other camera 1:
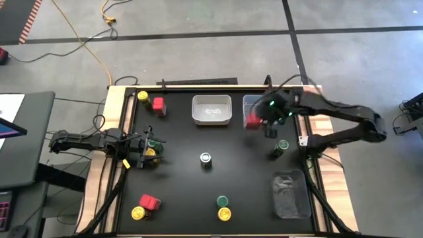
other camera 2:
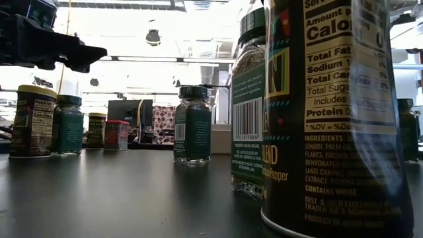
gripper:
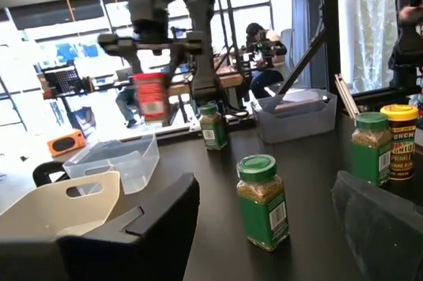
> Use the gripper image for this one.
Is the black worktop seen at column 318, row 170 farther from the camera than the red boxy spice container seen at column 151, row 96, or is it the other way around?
the black worktop
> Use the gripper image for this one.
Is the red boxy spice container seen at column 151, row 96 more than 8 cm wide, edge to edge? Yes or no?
no
